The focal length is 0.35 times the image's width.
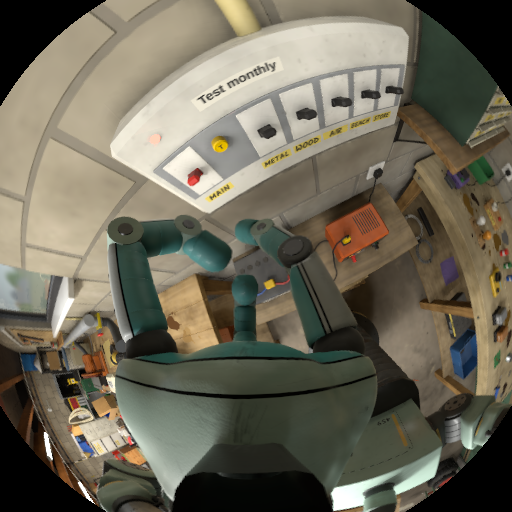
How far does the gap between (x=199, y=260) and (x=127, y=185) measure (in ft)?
1.038

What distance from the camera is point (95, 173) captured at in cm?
20.1

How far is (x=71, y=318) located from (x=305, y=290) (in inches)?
55.62

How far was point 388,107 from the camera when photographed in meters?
0.165

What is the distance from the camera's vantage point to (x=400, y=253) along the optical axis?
0.595 m

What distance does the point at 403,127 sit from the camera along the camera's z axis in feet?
1.081

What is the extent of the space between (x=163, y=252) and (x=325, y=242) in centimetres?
73.6

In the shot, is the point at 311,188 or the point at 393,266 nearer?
the point at 311,188

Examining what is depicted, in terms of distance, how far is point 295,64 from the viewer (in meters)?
0.105

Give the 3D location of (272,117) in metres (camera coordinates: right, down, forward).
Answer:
(0.019, -0.163, 0.166)

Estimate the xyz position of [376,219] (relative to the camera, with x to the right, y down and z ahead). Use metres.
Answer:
(0.444, -0.134, 0.545)

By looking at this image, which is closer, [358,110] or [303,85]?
[303,85]

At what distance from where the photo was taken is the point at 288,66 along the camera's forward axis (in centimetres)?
10.7

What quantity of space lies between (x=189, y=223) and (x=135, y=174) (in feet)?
0.949

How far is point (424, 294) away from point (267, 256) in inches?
61.68

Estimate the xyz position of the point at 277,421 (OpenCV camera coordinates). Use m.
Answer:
(0.003, 0.026, 0.019)

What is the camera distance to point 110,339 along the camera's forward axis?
3.675 feet

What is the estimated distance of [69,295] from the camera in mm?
363

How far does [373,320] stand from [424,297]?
561 millimetres

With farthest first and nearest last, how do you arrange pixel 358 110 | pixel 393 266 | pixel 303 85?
pixel 393 266, pixel 358 110, pixel 303 85

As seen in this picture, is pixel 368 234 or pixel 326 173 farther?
pixel 368 234

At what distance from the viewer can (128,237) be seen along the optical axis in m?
0.061

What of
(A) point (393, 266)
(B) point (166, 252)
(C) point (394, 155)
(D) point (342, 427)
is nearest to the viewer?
(D) point (342, 427)
